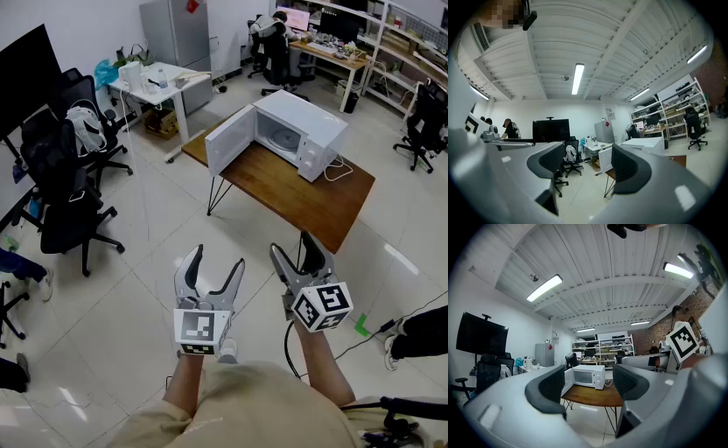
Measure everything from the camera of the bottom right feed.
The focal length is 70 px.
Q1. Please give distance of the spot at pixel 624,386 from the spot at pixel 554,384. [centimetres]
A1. 8

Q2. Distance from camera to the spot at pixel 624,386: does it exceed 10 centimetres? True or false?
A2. false

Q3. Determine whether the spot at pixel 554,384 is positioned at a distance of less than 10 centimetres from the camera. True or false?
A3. true

